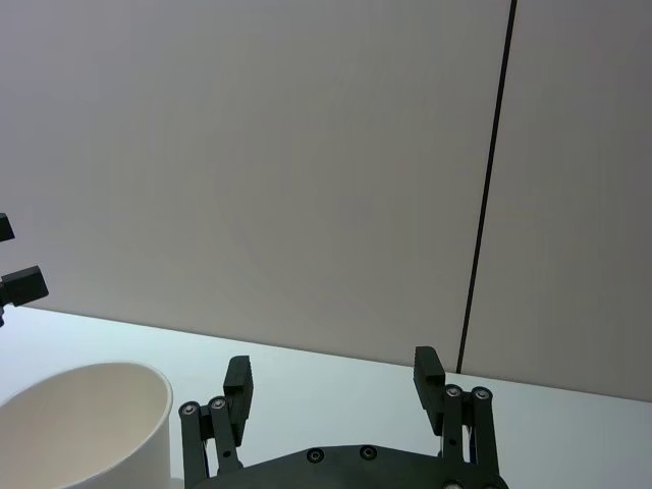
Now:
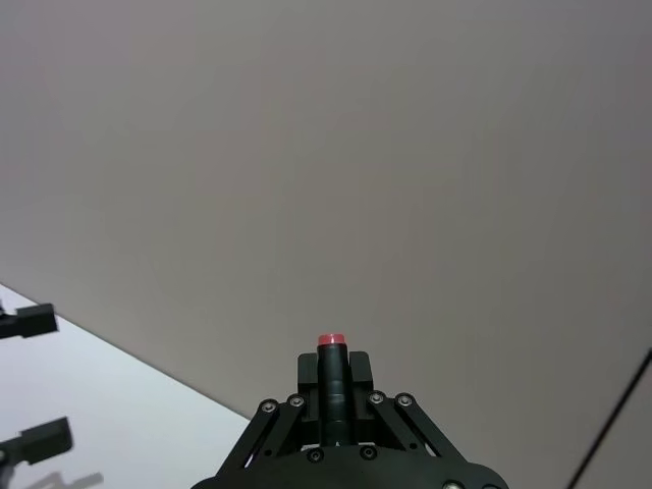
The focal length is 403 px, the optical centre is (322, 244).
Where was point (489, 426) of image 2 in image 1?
[401, 262]
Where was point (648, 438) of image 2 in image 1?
[505, 224]
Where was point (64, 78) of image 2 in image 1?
out of view
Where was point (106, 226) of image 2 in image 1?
[45, 203]
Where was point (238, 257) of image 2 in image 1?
[170, 189]
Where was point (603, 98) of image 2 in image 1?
out of view
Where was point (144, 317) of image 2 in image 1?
[100, 278]
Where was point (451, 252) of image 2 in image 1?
[333, 125]
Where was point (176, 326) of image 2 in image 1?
[132, 275]
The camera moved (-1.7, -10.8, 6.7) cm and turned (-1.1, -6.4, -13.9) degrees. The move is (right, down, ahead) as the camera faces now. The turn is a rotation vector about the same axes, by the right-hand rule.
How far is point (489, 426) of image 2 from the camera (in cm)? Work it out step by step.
Same point in image 1: (401, 262)
Lens distortion: small
With the camera's turn undone = (401, 262) rotated by (1.1, 6.4, 13.9) degrees = (442, 279)
Parallax in y = 279 - 426 = -147 px
Pixels from centre = 279 - 244 = 35 px
Depth = (focal length * move down - pixels from centre * move ahead) / parallax = (403 * (-10.8) - 35 * 6.7) / (-147) = (-4352.4 - 234.5) / (-147) = -4586.9 / (-147) = 31.2 cm
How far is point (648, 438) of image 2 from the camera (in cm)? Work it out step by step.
Same point in image 1: (505, 224)
Lens distortion: small
With the camera's turn undone = (505, 224) rotated by (1.1, 6.4, 13.9) degrees = (562, 268)
Parallax in y = 268 - 438 = -170 px
Pixels from centre = 268 - 244 = 24 px
Depth = (focal length * move down - pixels from centre * move ahead) / parallax = (403 * (-10.8) - 24 * 6.7) / (-170) = (-4352.4 - 160.8) / (-170) = -4513.2 / (-170) = 26.5 cm
